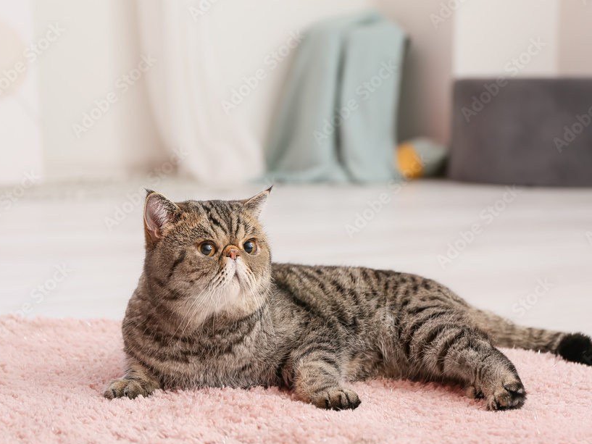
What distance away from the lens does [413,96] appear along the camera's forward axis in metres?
5.29

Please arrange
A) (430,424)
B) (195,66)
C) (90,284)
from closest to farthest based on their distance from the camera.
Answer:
(430,424) → (90,284) → (195,66)

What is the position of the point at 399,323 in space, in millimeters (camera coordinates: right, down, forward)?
(193, 189, 1400)

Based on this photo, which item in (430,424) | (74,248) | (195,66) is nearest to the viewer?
(430,424)

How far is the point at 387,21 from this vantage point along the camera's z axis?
503cm

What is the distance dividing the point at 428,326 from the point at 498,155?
3272 mm

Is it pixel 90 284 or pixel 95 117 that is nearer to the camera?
pixel 90 284

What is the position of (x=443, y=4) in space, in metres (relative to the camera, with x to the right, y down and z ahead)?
(0.95, -1.40, 4.83)

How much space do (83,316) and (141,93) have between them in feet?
10.0

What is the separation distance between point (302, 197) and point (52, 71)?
1.71 metres

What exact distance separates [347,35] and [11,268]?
2955 millimetres

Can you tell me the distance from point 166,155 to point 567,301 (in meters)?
3.29

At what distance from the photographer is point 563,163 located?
4.29 metres

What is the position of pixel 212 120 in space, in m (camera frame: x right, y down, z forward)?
(-0.50, -0.61, 4.50)

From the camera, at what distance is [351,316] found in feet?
4.66

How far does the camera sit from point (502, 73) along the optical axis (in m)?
4.98

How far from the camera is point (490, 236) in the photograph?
289 centimetres

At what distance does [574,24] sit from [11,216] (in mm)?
3574

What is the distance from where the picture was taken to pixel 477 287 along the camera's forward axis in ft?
6.98

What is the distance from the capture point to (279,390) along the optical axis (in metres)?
1.32

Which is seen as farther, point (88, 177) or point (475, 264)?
point (88, 177)

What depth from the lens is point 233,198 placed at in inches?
150

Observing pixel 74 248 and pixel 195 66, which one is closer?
pixel 74 248
